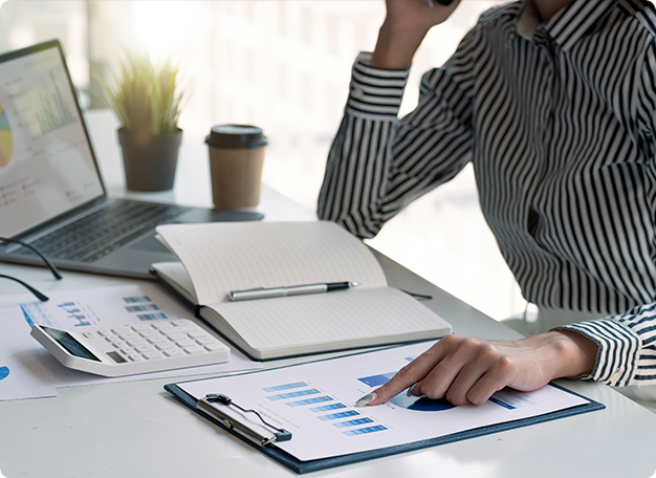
The real-world length of the clipboard at (369, 453) comes to approximately 312 mm.
From the viewpoint of this photo, the paper with charts at (366, 428) is 854 mm away.
From where the picture was taken, the open notebook at (291, 267) is about 1121 mm away.
The estimate for the length of the open notebook at (291, 267) is 287 mm.
Weighing the white calculator at (133, 348) against the clipboard at (369, 453) for camera distance, the nearer is the clipboard.
From one end to the other, the white calculator at (133, 348) is roughly 165 mm.
End to end, the paper with charts at (366, 428) spans about 318 mm.
